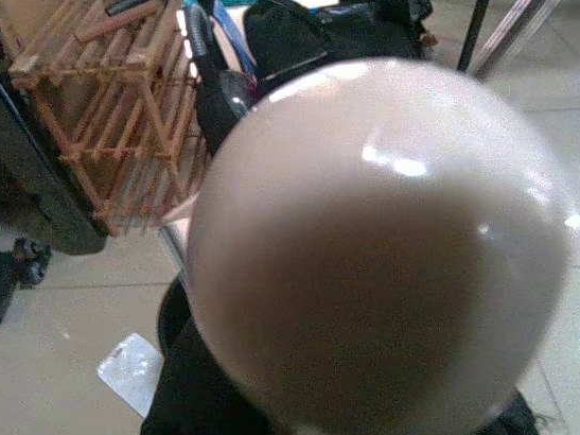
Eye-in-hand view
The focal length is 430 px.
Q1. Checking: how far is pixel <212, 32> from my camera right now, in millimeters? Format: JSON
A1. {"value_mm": 948}

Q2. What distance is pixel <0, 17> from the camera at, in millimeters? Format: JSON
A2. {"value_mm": 727}

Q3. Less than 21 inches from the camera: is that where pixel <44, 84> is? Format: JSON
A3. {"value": false}

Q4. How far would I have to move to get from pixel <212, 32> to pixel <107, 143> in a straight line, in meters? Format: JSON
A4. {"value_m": 0.333}

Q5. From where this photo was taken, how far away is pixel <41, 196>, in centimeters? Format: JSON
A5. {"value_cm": 88.5}

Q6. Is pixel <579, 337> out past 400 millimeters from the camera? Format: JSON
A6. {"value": true}

